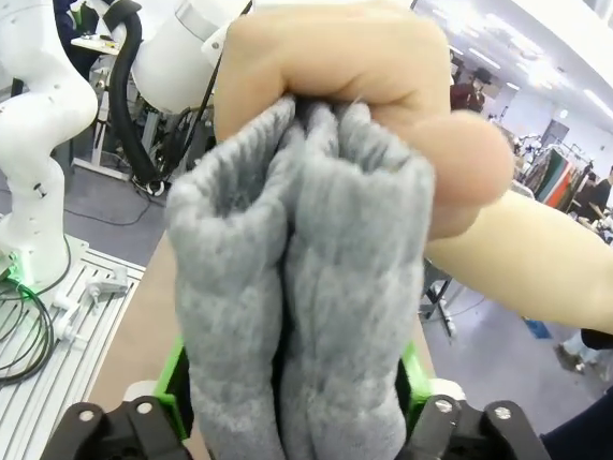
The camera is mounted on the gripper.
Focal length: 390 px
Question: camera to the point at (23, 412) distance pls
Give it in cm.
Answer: I'd estimate 46 cm.

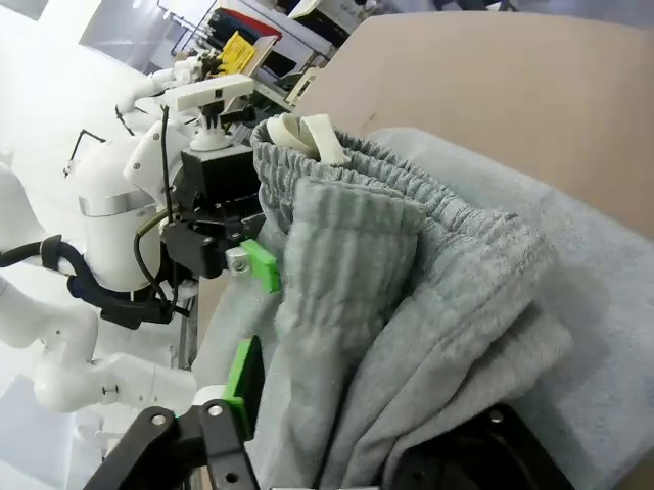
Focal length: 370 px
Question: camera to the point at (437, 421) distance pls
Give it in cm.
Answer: I'd estimate 9 cm.

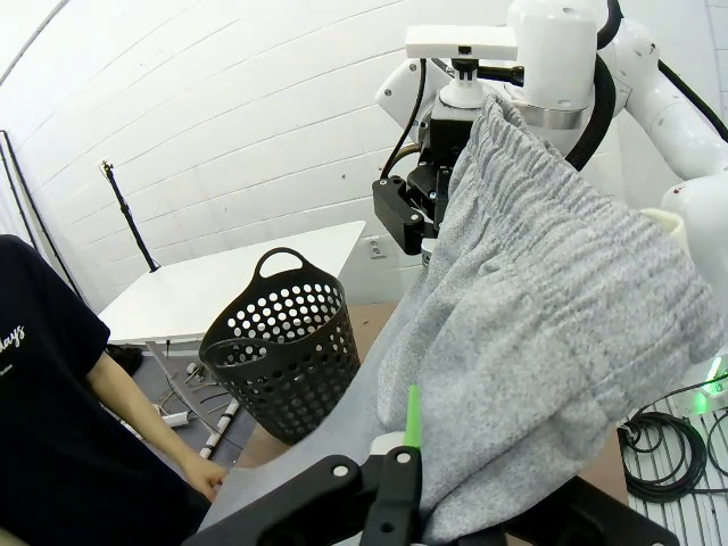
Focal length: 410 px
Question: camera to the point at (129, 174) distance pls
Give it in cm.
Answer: I'd estimate 218 cm.

